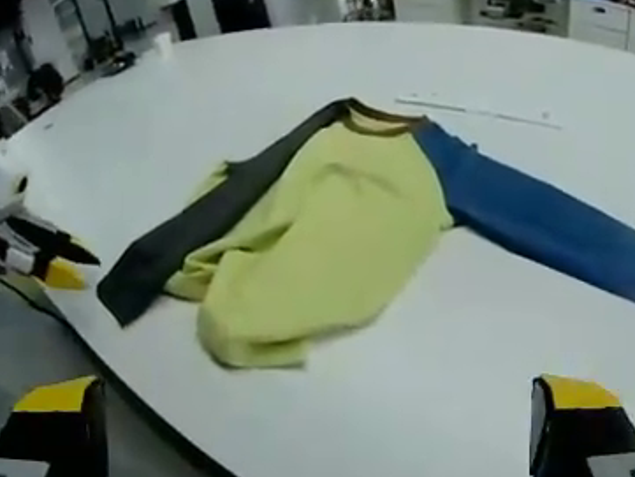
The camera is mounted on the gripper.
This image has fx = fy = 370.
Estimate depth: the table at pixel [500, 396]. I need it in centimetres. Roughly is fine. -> 23 centimetres, roughly.
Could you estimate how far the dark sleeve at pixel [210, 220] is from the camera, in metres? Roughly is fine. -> About 0.43 metres.
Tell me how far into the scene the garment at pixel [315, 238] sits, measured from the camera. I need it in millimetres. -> Roughly 365 millimetres from the viewpoint.
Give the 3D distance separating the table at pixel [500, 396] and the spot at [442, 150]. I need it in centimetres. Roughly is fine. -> They're about 32 centimetres apart.
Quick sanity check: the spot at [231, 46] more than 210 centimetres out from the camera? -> No
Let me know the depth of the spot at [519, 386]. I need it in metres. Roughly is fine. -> Roughly 0.23 metres from the viewpoint.
